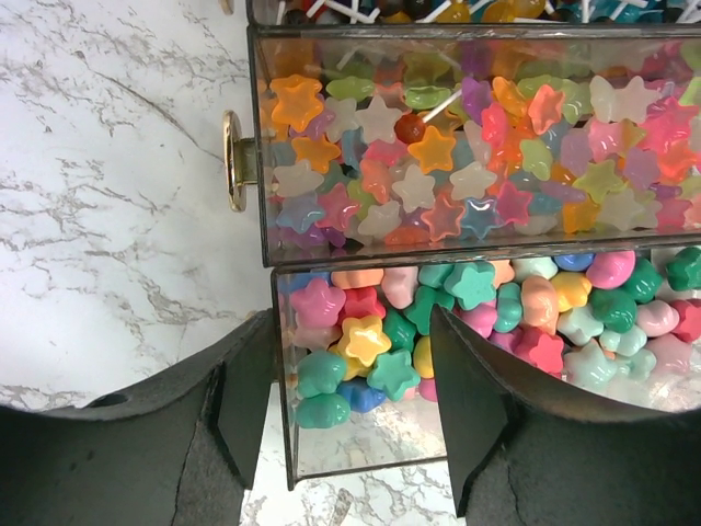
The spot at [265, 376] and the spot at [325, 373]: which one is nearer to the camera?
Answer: The spot at [265, 376], I think.
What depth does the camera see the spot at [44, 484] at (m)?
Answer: The camera is 0.044 m from the spot at [44, 484].
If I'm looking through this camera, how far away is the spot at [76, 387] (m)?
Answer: Depth: 0.205 m.
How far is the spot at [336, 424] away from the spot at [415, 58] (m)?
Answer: Best guess: 0.159 m.
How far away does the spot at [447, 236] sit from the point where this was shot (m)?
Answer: About 0.188 m from the camera.
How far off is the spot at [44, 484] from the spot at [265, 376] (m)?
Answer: Best guess: 0.087 m.
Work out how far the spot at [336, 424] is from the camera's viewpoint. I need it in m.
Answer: It's roughly 0.189 m from the lens.
